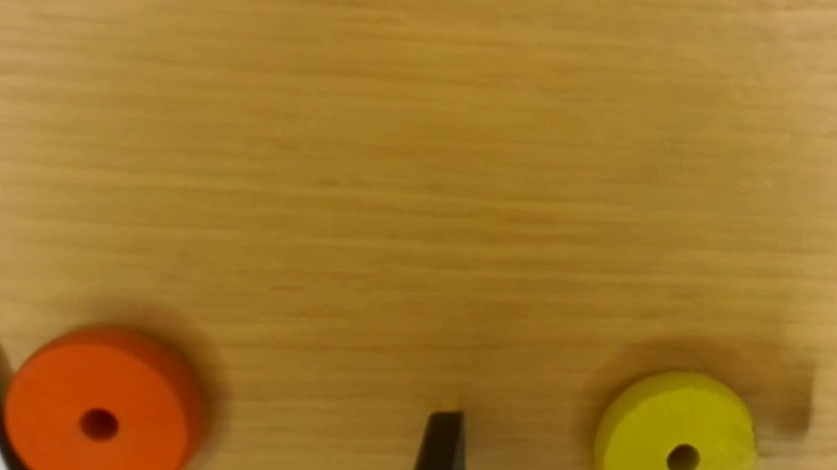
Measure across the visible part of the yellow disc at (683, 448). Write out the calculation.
Actual span ≈ 3.5 cm
Opposite edges: (596, 460), (753, 440)
Apparent span = √((753 - 596)² + (460 - 440)²) = 158 px
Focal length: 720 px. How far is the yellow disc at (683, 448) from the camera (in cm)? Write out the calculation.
Depth = focal length × actual span / apparent span = 720 × 3.5 / 158 = 15.9 cm
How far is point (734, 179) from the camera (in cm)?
15.2
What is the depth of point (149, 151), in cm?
14.1
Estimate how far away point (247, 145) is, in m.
0.142
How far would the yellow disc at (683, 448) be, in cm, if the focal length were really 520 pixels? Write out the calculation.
Depth = focal length × actual span / apparent span = 520 × 3.5 / 158 = 11.5 cm
